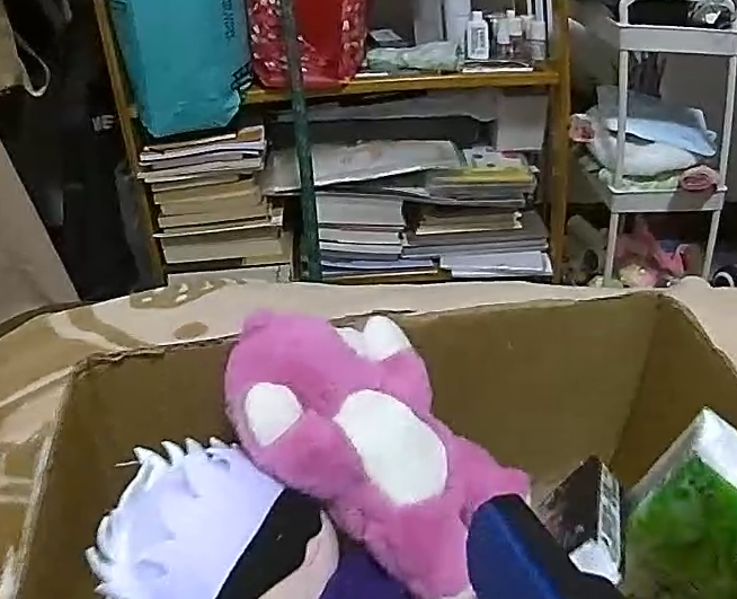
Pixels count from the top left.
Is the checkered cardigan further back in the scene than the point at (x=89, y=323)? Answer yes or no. The camera can't see the checkered cardigan from here.
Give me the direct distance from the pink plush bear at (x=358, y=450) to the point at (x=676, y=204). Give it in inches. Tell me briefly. approx 35.1 inches
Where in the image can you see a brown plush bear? This image doesn't seem to have a brown plush bear in it.
